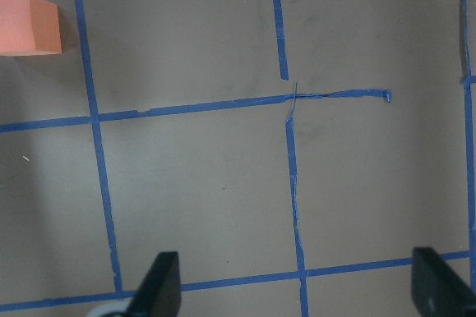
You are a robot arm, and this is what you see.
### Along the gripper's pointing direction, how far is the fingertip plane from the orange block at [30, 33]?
26.2 centimeters

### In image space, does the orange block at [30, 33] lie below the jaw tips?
no

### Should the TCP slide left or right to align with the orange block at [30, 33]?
left

